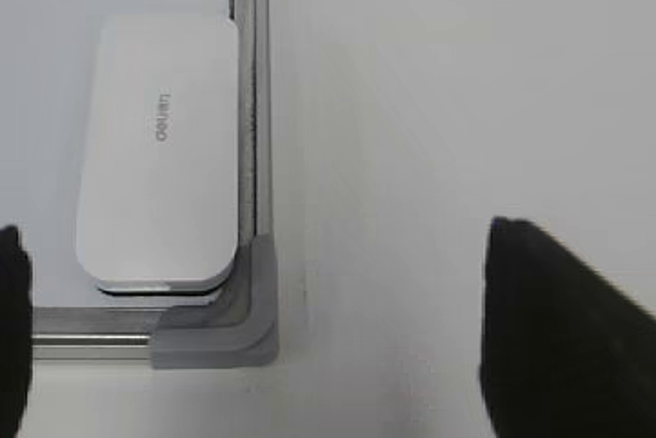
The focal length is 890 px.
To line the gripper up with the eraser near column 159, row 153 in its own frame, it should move 35 mm left and 95 mm down.
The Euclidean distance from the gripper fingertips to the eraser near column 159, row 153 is 239 mm.
